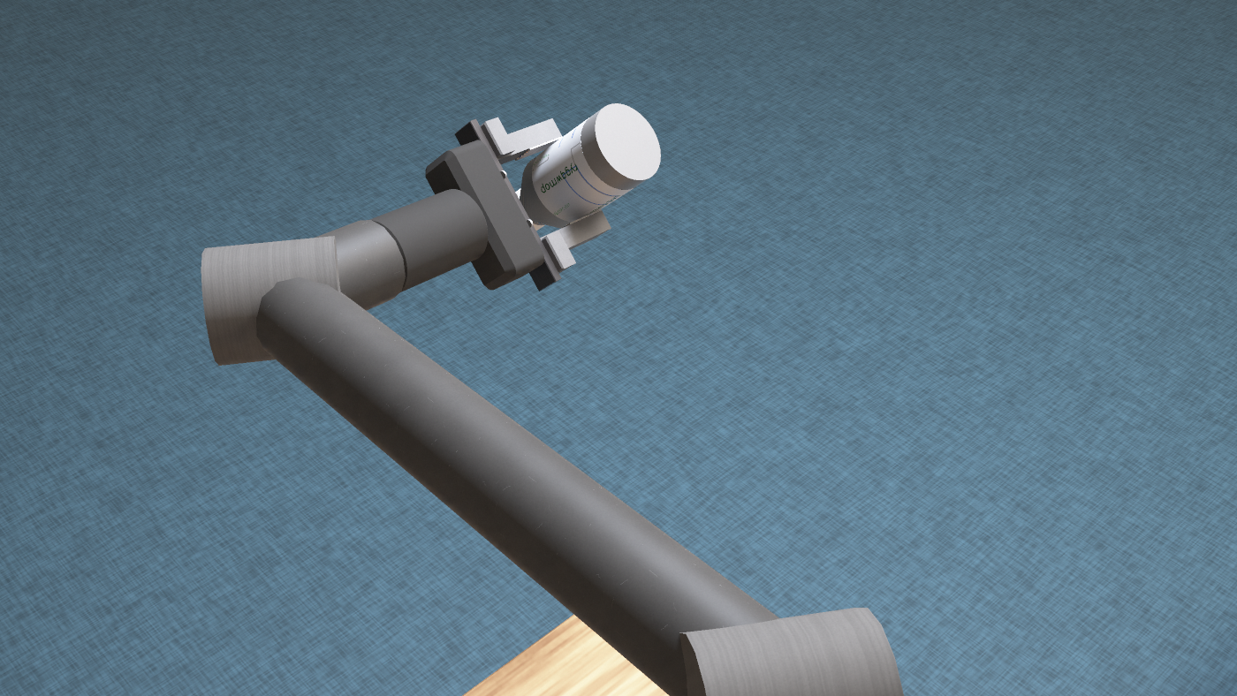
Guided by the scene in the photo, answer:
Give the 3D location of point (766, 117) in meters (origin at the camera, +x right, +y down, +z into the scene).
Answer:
(0.306, -0.478, 2.804)

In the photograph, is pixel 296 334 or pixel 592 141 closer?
pixel 296 334

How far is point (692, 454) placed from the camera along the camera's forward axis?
6.739ft

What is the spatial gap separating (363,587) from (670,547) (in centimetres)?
139.5

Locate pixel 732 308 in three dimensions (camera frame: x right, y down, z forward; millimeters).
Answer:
(196, -67, 2323)

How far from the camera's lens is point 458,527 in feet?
6.345

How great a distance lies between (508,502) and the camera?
1.831 feet

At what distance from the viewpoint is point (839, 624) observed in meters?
0.480

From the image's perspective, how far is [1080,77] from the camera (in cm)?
295.3

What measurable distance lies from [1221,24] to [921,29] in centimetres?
71.1

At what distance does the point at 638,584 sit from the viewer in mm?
511

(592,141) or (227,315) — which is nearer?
(227,315)

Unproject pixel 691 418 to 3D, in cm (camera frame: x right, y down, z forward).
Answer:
(11.4, 11.0, 211.4)

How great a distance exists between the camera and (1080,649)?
179.1 cm

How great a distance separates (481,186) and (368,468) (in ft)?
4.165

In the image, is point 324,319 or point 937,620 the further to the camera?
point 937,620

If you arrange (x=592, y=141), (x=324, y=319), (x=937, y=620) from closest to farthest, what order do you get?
1. (x=324, y=319)
2. (x=592, y=141)
3. (x=937, y=620)

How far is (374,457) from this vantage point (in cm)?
203.8

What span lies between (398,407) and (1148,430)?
1.765 meters

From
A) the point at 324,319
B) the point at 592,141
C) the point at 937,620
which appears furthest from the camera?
the point at 937,620

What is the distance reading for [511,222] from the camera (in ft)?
2.694

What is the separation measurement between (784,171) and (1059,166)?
55.0 centimetres

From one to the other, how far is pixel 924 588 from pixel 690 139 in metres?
1.183
